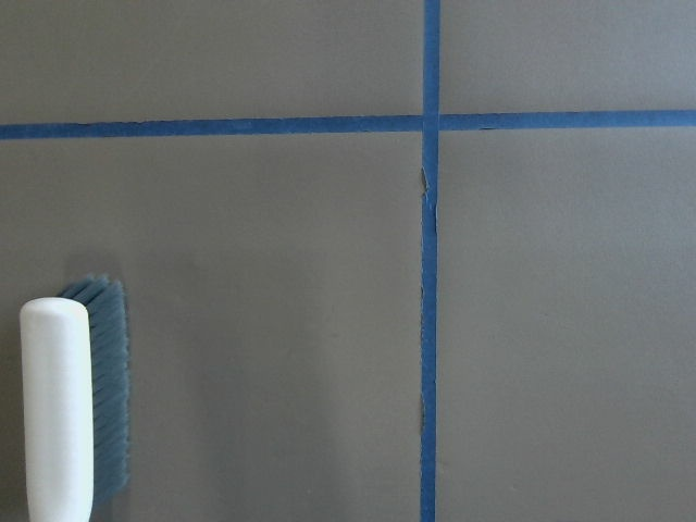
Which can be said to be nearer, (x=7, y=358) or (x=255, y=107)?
(x=255, y=107)

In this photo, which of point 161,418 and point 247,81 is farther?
point 161,418

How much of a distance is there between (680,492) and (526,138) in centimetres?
25.5

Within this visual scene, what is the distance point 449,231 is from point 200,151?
0.170 metres

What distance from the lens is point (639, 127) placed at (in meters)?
0.313

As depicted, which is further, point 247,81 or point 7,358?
point 7,358

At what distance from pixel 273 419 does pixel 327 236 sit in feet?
0.426

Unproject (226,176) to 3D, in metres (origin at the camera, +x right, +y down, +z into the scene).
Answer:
(-0.080, -0.054, 0.329)

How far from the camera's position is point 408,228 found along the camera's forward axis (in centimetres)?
32.6

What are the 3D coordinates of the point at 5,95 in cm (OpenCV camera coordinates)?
(-22.8, -10.9, 33.2)

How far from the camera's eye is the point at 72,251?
33.9 centimetres

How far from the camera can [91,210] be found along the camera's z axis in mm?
336

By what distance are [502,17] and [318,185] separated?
0.508ft

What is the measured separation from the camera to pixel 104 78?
1.074 feet

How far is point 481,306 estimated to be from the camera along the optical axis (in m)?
0.328

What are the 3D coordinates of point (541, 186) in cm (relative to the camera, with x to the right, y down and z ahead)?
(12.2, -4.6, 31.9)

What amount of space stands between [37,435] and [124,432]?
0.215ft

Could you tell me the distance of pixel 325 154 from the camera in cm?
32.5

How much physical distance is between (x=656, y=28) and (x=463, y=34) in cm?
11.8

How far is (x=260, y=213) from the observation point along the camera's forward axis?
12.99 inches

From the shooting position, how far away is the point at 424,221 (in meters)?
0.325
